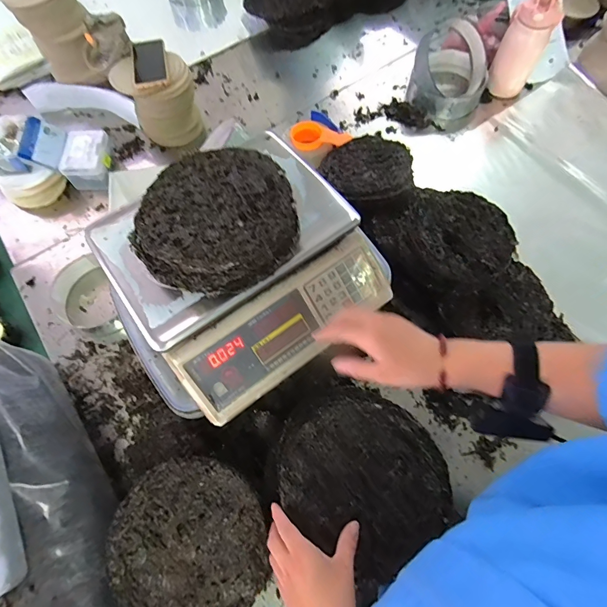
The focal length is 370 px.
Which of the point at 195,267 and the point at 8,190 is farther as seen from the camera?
the point at 8,190

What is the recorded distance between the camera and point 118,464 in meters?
0.65

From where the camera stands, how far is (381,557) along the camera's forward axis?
1.413 ft

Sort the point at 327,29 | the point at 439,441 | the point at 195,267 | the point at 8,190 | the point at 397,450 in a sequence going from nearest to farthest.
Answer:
the point at 195,267, the point at 397,450, the point at 439,441, the point at 8,190, the point at 327,29

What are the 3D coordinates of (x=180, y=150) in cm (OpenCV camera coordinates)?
(-31.7, -39.5, 94.6)

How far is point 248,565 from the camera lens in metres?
0.45

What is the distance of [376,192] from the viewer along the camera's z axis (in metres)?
0.74

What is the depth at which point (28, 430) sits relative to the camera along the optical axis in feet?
1.84

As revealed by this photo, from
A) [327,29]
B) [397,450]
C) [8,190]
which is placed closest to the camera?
[397,450]

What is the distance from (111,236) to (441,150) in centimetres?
80.5

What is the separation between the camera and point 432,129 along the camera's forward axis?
95.7cm

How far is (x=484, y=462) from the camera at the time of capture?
64.5cm

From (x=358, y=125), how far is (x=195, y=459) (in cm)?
88.2

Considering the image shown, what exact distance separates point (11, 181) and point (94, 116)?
0.29 metres

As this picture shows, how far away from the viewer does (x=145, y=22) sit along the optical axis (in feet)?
4.00

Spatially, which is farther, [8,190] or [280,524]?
[8,190]

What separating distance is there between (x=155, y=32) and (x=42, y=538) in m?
1.44

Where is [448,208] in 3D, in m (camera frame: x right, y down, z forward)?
(0.279, -0.182, 0.706)

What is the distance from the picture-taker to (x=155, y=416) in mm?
659

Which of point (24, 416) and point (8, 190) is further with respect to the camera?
point (8, 190)

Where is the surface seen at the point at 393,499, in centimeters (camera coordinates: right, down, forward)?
(11.3, 24.5, 45.9)

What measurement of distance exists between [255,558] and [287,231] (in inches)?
16.22

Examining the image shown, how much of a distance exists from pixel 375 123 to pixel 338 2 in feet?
1.43
